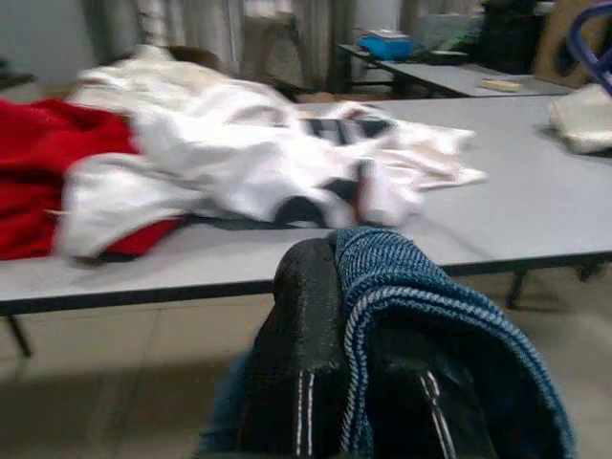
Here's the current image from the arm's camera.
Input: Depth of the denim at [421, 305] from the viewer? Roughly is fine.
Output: 6 cm
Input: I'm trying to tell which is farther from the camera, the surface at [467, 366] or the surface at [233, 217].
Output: the surface at [233, 217]
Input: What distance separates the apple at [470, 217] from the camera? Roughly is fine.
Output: This photo doesn't show any apple.
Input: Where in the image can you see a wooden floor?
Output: I can't answer that: there isn't a wooden floor in the photo.
